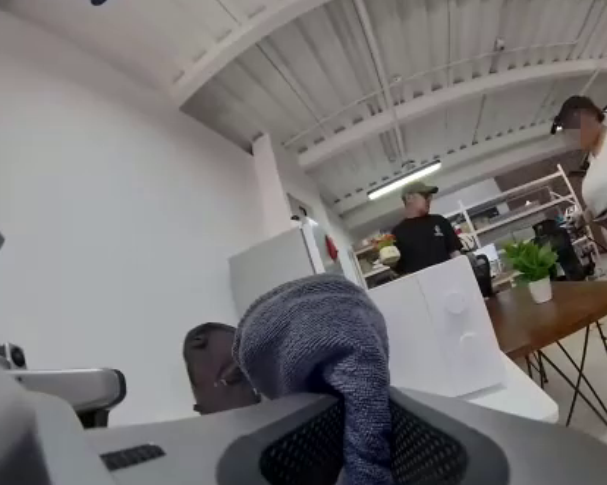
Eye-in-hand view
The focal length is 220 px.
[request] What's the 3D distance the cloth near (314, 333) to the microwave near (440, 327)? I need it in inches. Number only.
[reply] 12.2
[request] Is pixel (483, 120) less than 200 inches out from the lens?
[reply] Yes.
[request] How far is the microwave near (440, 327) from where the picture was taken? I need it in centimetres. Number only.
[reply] 29.5
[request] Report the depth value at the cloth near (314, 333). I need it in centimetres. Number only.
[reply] 9.6
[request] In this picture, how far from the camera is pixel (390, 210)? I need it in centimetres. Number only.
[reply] 385.3
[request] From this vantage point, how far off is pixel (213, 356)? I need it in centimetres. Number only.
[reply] 76.0
